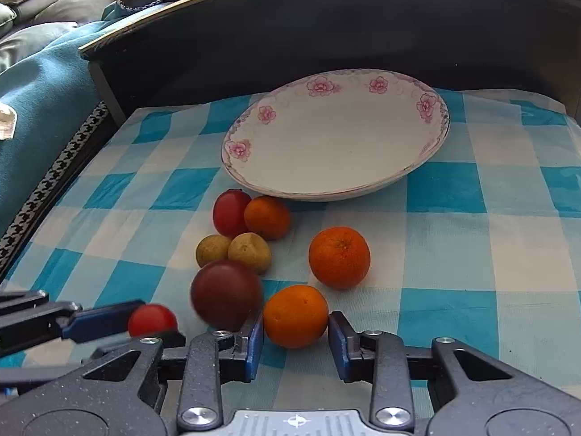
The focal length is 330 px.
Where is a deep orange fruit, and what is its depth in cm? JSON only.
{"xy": [340, 257], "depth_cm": 17.4}
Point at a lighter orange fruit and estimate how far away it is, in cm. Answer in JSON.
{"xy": [296, 313], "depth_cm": 13.3}
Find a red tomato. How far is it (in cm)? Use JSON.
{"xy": [229, 208], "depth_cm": 22.9}
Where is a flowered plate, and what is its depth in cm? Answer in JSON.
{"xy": [338, 134], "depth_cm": 27.7}
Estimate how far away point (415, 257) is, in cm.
19.0
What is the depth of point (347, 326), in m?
0.118
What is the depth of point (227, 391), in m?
0.164
